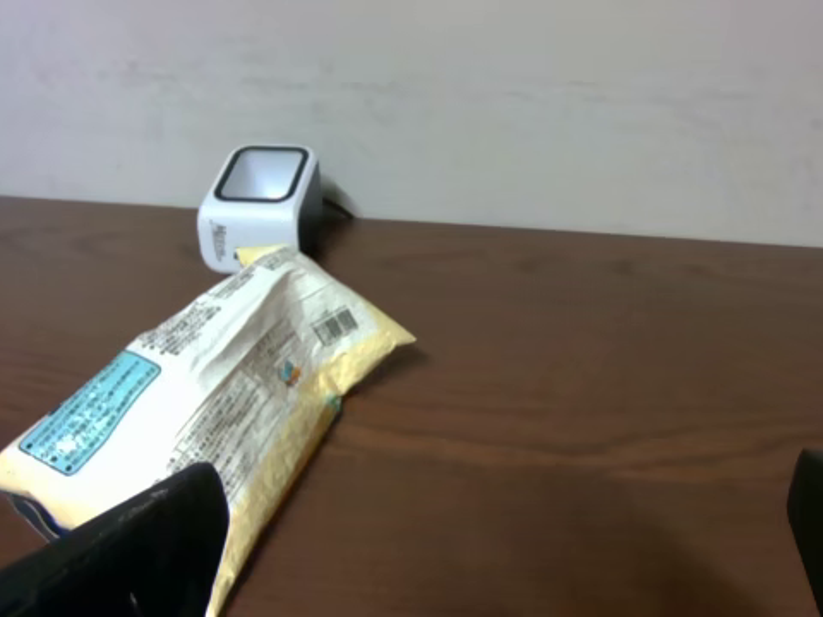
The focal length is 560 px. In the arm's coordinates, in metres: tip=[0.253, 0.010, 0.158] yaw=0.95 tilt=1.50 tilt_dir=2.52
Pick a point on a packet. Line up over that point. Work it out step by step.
Packet: pixel (220, 391)
Where the gripper would land: below the picture
Error right in the picture ≈ -0.135 m
Error up in the picture ≈ 0.152 m
Picture right, in the arm's axes = (cos(yaw), sin(yaw)) = (cos(0.95), sin(0.95)) = (0.582, 0.813)
Picture up, in the arm's axes = (-sin(yaw), cos(yaw)) = (-0.813, 0.582)
Move = error right × picture right + error up × picture up = -0.135 × (0.582, 0.813) + 0.152 × (-0.813, 0.582) = (-0.202, -0.021) m
Goal = tip + move = (0.253, 0.010) + (-0.202, -0.021) = (0.051, -0.011) m
Distance to move = √((-0.202)² + (-0.021)²) = 0.203 m
Lined up before moving (within 0.02 m)? 0.203 ≥ 0.02, so no
